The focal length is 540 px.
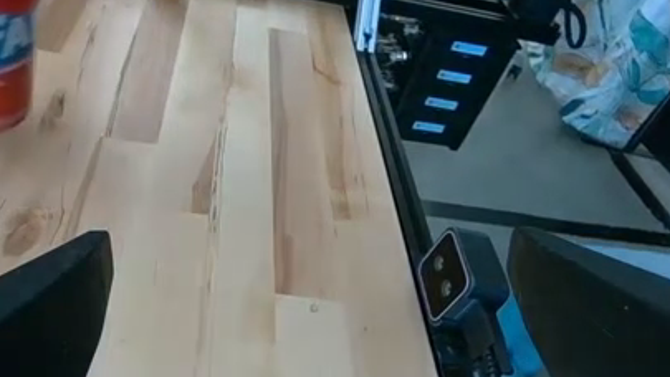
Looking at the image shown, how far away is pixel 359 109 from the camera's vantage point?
505 millimetres

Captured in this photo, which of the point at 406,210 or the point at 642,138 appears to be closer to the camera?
the point at 406,210

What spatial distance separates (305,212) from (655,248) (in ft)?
6.576

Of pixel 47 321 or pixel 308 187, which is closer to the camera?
pixel 47 321

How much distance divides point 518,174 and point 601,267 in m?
2.123

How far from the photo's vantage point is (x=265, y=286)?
0.332m

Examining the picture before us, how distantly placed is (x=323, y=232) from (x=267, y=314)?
3.23 inches

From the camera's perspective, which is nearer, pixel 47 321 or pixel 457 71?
pixel 47 321

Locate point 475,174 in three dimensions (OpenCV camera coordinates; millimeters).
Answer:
(501, -55, 2034)

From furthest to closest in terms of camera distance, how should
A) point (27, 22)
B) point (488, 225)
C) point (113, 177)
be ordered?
1. point (488, 225)
2. point (113, 177)
3. point (27, 22)

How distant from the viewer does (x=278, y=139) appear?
43.8 cm

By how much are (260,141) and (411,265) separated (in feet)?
0.501

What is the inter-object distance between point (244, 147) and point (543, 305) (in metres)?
0.340

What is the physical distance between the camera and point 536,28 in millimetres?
736

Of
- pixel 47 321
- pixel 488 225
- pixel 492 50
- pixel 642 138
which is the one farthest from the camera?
pixel 642 138

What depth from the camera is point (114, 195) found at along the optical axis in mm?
345

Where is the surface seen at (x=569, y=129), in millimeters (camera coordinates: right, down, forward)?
(1016, -262, 2490)

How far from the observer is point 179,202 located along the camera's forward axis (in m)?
0.359

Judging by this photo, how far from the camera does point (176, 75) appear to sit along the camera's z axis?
46.3cm

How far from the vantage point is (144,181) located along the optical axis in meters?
0.363

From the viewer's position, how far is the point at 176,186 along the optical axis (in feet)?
1.208

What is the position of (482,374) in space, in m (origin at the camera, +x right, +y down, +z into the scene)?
(0.079, 0.102, 0.313)

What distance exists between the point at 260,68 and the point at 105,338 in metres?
0.308
